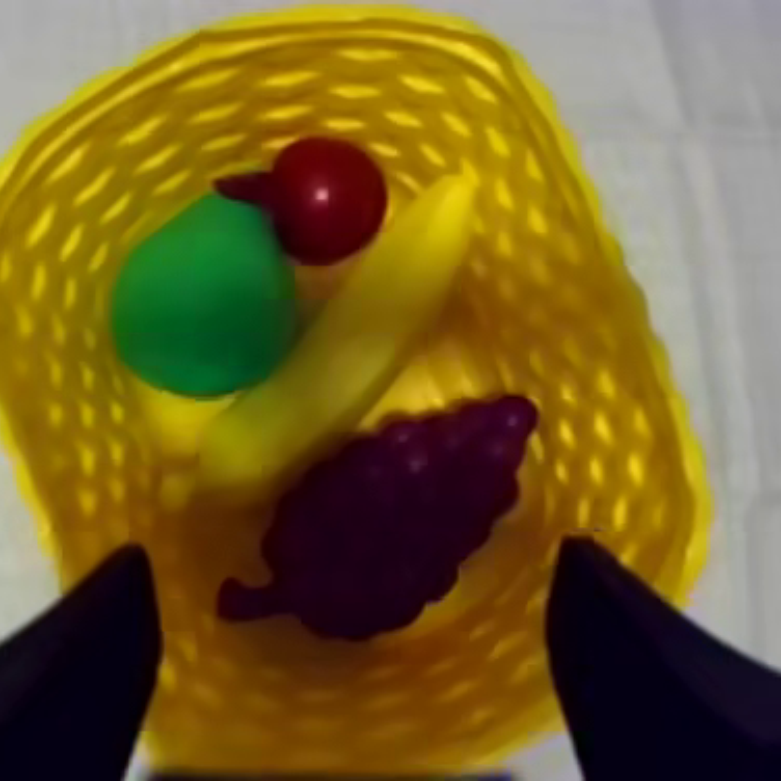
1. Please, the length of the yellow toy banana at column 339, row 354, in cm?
It measures roughly 13 centimeters.
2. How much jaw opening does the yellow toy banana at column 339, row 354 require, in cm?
Close to 4 centimeters.
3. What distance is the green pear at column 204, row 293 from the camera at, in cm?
26 centimeters, roughly.
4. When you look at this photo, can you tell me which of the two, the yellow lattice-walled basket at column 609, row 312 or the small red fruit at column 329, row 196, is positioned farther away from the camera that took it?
I'd go with the small red fruit.
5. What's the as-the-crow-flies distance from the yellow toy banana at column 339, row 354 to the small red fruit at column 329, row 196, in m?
0.06 meters or so.
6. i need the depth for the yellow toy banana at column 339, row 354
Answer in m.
The yellow toy banana at column 339, row 354 sits about 0.28 meters away.
